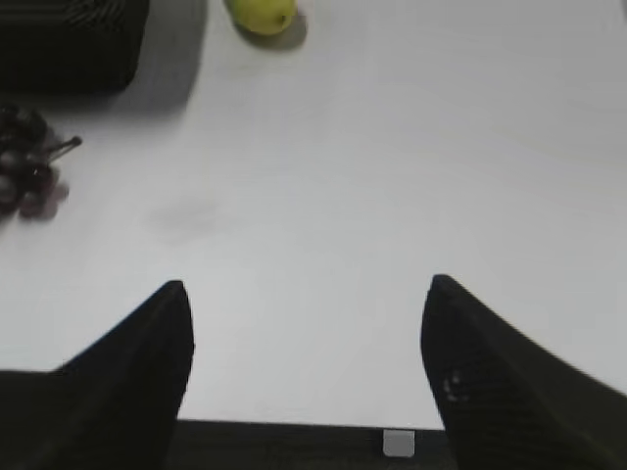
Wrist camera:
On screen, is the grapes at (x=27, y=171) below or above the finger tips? above
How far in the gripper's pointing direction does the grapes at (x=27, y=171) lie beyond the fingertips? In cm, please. 22.7
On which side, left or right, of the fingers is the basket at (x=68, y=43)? left
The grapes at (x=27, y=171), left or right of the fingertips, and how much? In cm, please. left 19.3
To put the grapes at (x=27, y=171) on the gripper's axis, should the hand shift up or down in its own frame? down
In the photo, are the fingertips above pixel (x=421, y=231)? no
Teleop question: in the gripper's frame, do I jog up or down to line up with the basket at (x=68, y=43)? up
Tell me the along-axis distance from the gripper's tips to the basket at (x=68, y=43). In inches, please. 10.1
